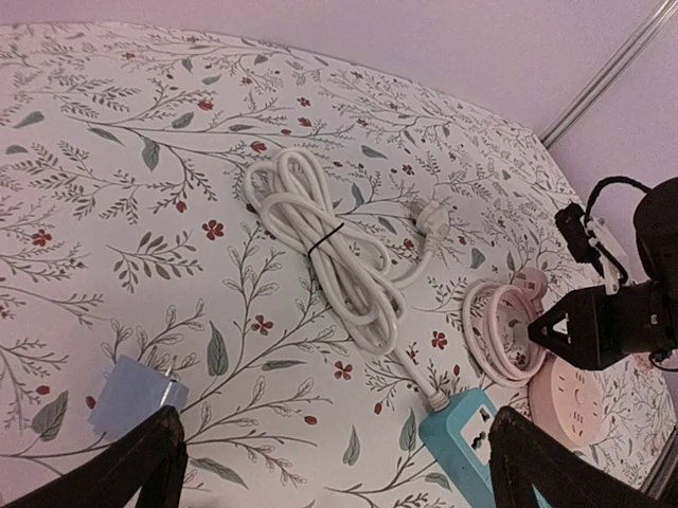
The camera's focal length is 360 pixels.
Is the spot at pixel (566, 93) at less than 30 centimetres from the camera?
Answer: No.
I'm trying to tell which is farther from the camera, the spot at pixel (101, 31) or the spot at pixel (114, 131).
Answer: The spot at pixel (101, 31).
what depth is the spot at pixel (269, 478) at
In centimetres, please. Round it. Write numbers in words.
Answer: Eighteen centimetres.
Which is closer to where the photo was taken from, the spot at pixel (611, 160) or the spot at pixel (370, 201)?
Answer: The spot at pixel (370, 201).
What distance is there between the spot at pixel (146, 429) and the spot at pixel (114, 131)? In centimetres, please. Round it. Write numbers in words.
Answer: Twenty-eight centimetres.
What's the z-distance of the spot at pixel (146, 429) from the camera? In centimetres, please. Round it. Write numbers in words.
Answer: Eight centimetres.
